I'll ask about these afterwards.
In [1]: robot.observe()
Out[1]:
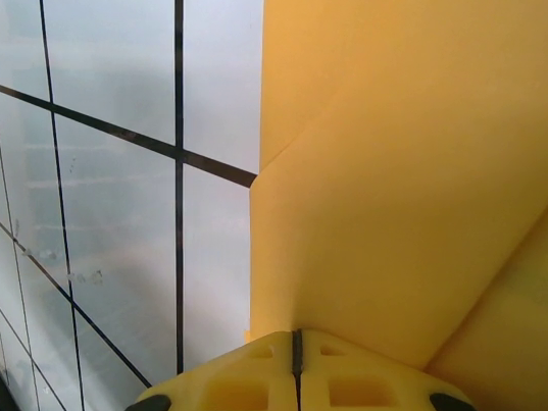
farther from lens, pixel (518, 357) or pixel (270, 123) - Pixel (270, 123).
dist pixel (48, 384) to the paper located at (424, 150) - 32.5 cm.
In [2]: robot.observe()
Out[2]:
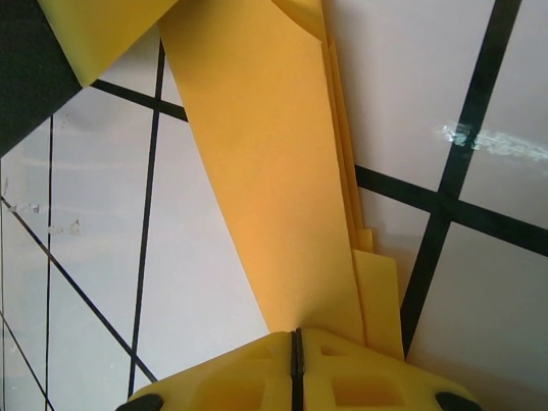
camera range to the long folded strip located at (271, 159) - 9.5 cm.
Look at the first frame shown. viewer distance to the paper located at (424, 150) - 6.3 cm.
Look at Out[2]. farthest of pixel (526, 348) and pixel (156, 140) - Pixel (156, 140).
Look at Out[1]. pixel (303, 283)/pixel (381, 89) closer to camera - Pixel (381, 89).
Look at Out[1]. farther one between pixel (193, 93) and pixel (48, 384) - Pixel (48, 384).
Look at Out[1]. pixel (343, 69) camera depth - 7.0 cm.
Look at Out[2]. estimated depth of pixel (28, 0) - 7.3 cm.
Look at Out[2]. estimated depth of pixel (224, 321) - 11.9 cm.
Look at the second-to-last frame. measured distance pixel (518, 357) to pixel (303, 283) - 4.2 cm.
